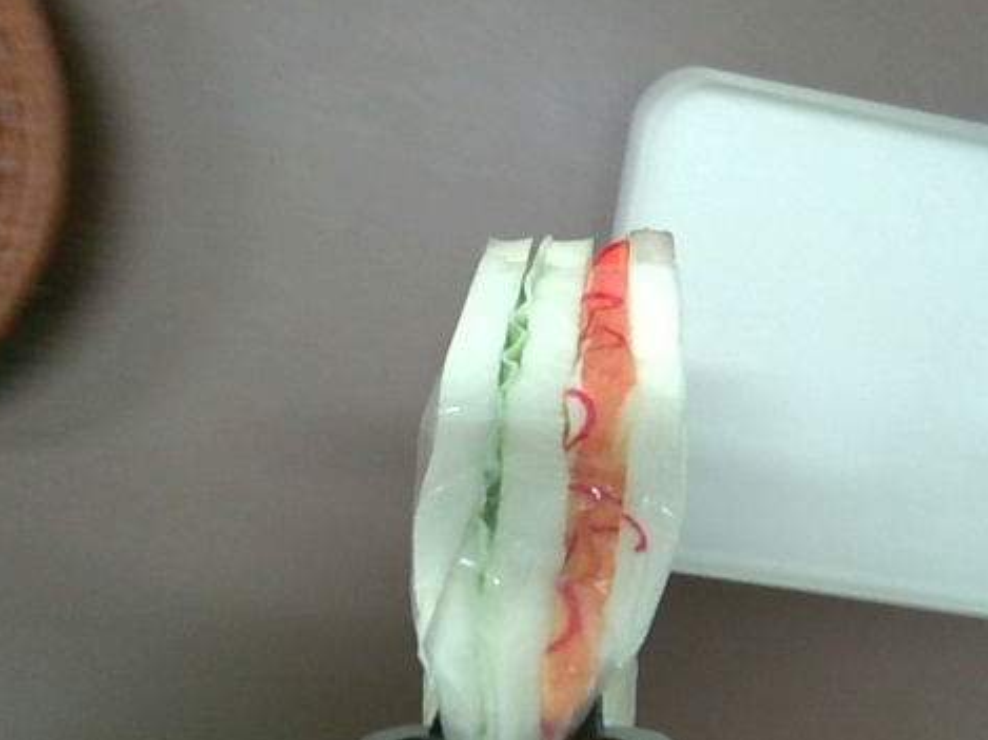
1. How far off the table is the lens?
about 444 millimetres
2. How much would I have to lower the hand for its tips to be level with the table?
about 295 millimetres
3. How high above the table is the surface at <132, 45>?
about 0 millimetres
